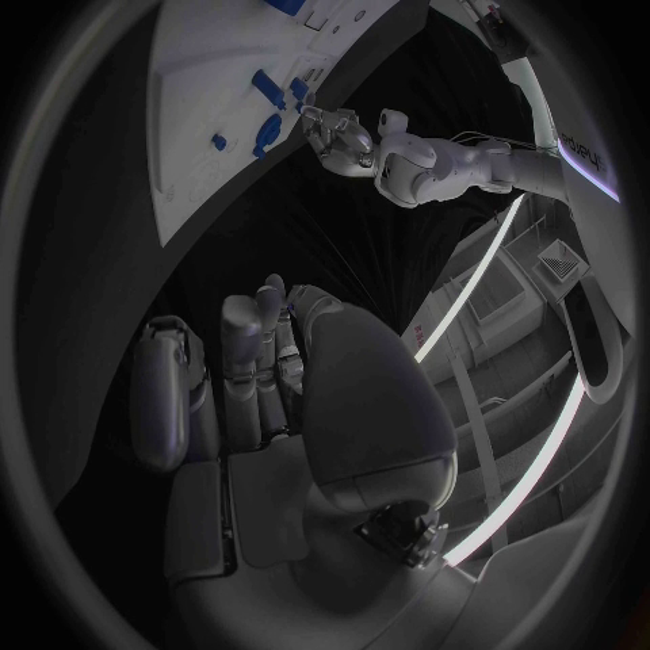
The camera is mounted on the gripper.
Which is further off, the spot at pixel 469,207 or the spot at pixel 247,165? Answer: the spot at pixel 469,207
Tell me how far into the scene the spot at pixel 276,129 sits, measured from the camera. Answer: about 0.259 metres
Which is nearer in depth, the spot at pixel 434,275 or the spot at pixel 481,322? Answer: the spot at pixel 434,275
